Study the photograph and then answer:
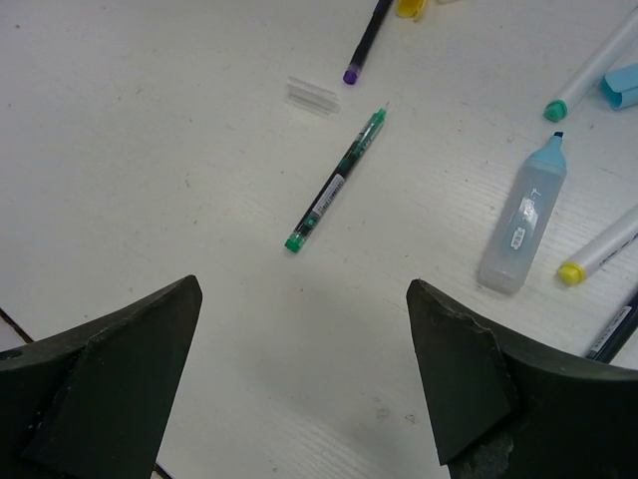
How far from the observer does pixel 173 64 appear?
336 mm

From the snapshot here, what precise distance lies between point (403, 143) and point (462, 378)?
19.7cm

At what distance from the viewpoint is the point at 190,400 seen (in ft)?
0.790

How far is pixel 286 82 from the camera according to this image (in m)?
0.300

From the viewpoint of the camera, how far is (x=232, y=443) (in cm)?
22.7

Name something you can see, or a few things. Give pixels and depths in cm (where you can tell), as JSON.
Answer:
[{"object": "green pen", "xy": [336, 182], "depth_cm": 25.6}, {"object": "small clear cap", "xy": [314, 95]}, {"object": "dark pen", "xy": [366, 45], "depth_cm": 28.7}, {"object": "light blue highlighter", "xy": [520, 219], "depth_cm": 21.8}]

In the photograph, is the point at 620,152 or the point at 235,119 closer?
the point at 620,152

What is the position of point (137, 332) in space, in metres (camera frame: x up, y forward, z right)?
(-0.022, 0.098, -0.046)

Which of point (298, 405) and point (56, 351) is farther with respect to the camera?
point (298, 405)

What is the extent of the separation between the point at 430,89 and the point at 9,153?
0.366m

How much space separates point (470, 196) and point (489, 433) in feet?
0.606

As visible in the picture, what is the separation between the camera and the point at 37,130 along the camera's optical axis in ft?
1.148

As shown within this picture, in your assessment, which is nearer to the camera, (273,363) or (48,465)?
(48,465)

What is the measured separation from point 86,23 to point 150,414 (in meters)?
0.424

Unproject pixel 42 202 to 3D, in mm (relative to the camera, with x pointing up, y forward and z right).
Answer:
(36, 321, -230)

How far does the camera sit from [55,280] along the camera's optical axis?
293mm

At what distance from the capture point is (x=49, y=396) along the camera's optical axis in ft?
0.220

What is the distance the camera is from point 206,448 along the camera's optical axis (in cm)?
23.0
